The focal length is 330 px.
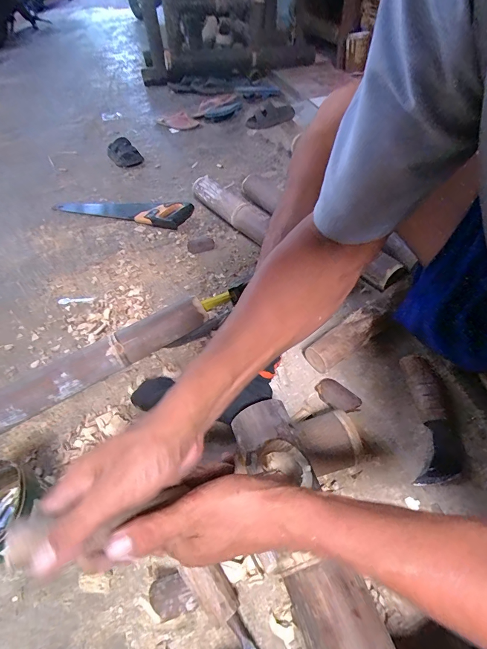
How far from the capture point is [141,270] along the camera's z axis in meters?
0.822

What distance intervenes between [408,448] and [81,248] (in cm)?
86.3

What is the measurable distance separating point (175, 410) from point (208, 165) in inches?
42.95

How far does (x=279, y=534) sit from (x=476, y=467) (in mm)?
413

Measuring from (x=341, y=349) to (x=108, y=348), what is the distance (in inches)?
16.06

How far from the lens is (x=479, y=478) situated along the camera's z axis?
478mm

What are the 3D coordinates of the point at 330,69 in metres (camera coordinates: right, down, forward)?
(0.408, -1.200, 1.560)

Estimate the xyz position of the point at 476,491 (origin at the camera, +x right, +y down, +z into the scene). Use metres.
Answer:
(0.327, 0.235, 0.466)

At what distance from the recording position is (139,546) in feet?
0.762

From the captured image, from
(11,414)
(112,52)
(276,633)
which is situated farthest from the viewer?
(112,52)

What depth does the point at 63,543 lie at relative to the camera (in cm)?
21.3

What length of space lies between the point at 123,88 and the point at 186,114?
1.942ft

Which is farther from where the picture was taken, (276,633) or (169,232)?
(169,232)

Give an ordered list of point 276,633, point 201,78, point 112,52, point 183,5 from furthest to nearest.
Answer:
point 112,52 > point 183,5 > point 201,78 > point 276,633

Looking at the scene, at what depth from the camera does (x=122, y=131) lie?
4.244 feet

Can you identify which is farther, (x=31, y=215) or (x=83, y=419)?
(x=31, y=215)

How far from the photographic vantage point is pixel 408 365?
21.60 inches

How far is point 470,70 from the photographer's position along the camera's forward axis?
0.604 feet

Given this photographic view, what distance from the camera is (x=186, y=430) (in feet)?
0.856

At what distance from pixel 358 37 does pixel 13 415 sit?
1959mm

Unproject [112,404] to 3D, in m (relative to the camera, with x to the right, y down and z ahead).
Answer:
(-0.232, 0.141, 0.586)

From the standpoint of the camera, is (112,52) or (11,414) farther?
(112,52)

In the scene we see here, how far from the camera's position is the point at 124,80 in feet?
5.749
